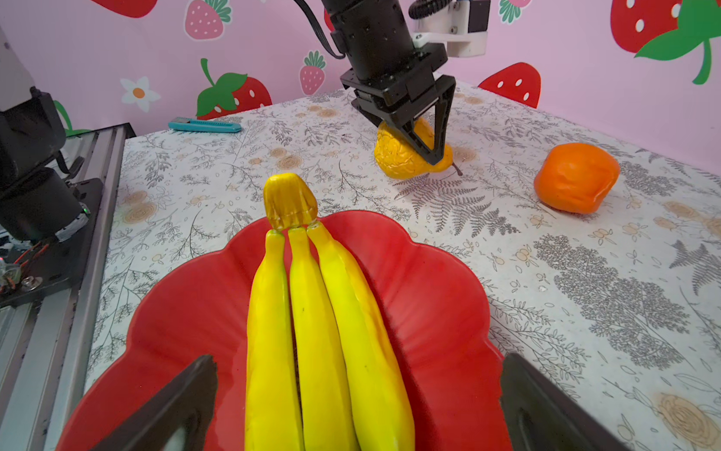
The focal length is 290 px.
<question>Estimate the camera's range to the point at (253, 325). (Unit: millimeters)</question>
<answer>207 millimeters</answer>
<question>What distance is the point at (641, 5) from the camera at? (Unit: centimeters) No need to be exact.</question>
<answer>41 centimeters</answer>
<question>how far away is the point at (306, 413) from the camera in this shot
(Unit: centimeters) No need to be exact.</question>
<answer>17 centimeters</answer>
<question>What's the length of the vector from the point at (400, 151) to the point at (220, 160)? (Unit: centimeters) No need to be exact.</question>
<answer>31 centimeters</answer>
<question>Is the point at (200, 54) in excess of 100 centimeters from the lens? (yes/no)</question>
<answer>no</answer>
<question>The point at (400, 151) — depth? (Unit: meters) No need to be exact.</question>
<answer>0.31 meters</answer>
